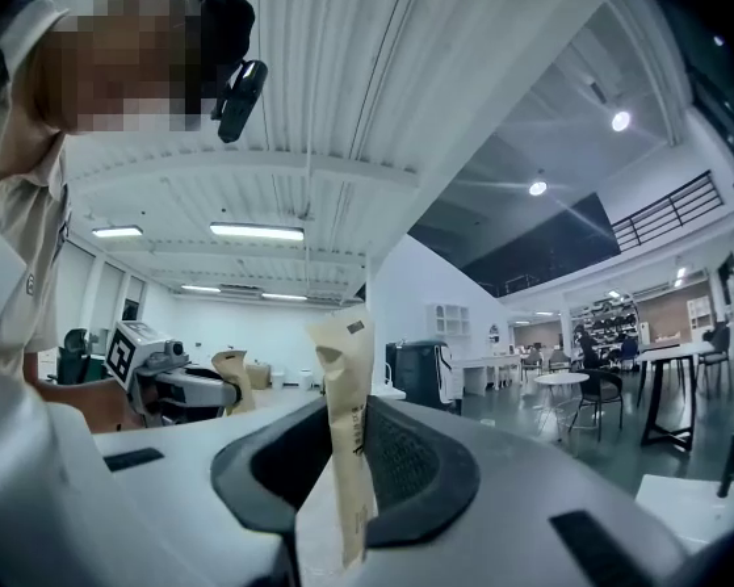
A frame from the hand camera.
depth order the spot at 259,398 vs the spot at 315,304 - farther: spot at 315,304
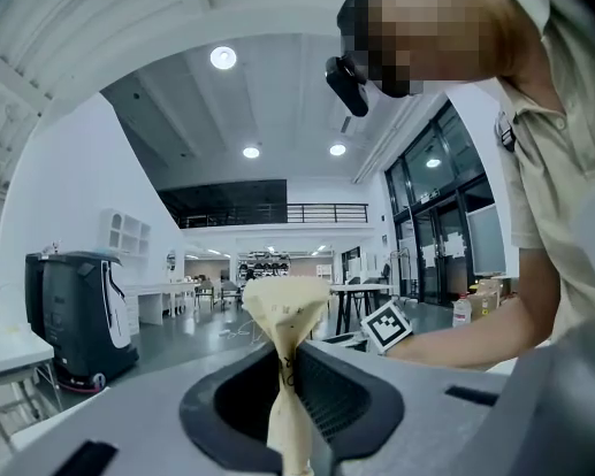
depth order the spot at 319,212 vs the spot at 439,240 - farther: spot at 319,212
